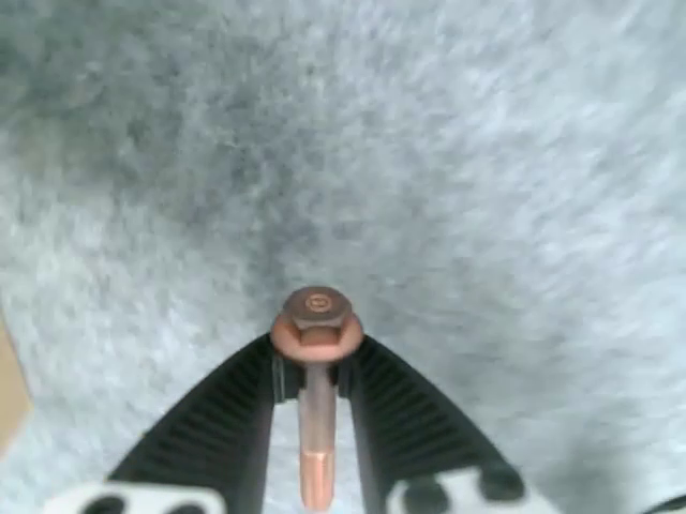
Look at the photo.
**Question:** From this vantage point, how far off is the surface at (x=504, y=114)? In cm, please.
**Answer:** About 11.9 centimeters

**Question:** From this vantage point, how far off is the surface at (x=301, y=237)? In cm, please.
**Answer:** About 13.2 centimeters

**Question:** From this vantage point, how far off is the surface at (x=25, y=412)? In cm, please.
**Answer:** About 15.5 centimeters

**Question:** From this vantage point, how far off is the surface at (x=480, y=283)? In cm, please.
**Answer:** About 15.3 centimeters

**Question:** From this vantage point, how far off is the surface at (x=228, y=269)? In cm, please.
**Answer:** About 13.4 centimeters

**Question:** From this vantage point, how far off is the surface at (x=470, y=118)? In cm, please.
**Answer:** About 11.8 centimeters

